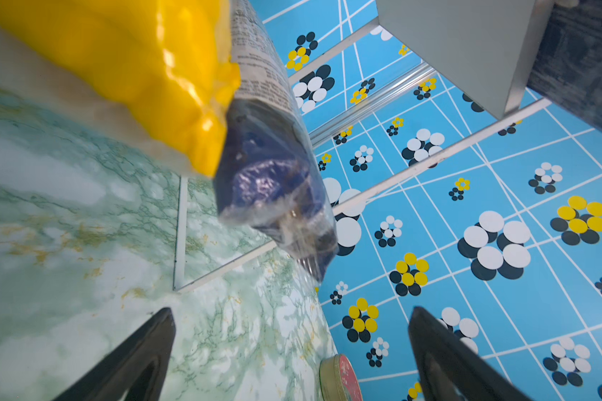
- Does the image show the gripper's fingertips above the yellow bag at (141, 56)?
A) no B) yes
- A
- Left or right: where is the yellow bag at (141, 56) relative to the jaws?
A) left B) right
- A
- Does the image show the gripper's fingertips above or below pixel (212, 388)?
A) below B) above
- B
